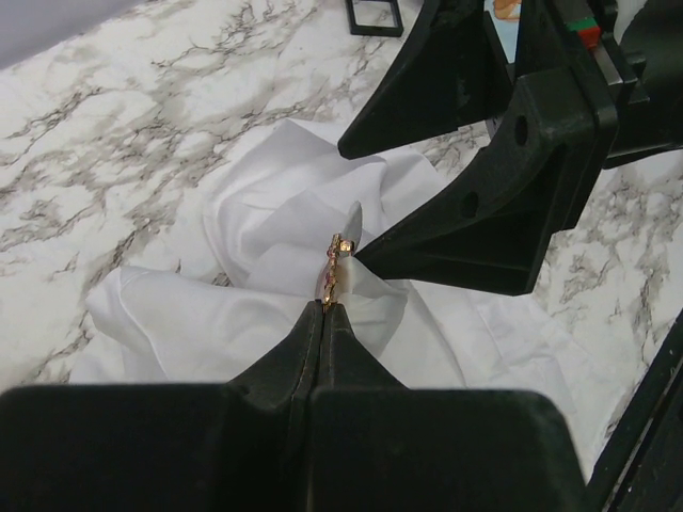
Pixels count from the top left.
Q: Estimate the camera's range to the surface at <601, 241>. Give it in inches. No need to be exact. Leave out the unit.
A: 19
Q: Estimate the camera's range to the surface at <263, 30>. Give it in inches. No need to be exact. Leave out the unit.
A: 20
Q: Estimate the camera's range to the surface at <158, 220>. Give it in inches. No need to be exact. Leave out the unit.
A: 16
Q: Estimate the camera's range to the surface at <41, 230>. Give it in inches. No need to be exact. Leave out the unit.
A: 15
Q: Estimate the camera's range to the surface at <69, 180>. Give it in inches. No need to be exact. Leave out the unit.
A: 16
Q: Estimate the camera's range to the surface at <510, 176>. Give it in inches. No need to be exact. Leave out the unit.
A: 5
